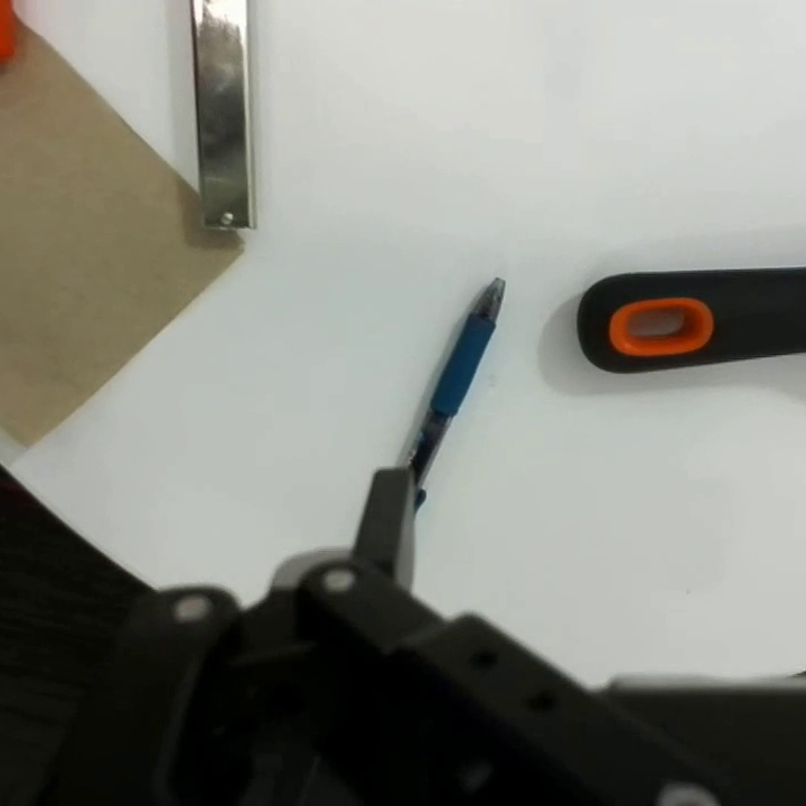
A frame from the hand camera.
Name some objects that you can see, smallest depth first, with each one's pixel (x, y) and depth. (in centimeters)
metal strip: [222, 72]; 26.8 cm
orange plastic object: [695, 330]; 30.3 cm
blue pen: [453, 383]; 30.6 cm

